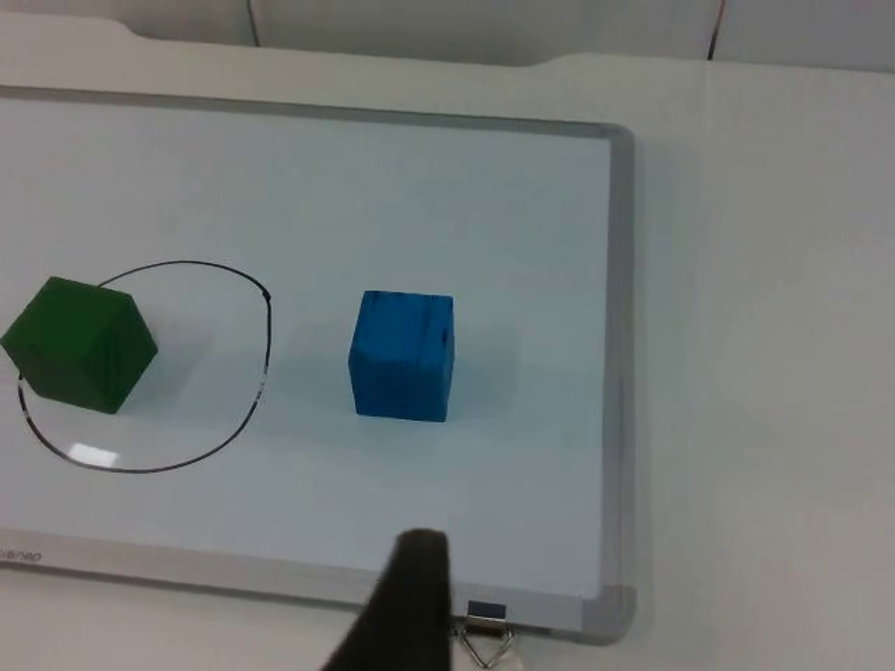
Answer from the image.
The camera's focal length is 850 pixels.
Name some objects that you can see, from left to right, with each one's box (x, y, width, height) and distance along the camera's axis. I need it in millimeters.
1. green cube: [0, 277, 157, 137]; 447 mm
2. whiteboard: [0, 96, 617, 534]; 573 mm
3. blue cube: [348, 291, 106, 131]; 434 mm

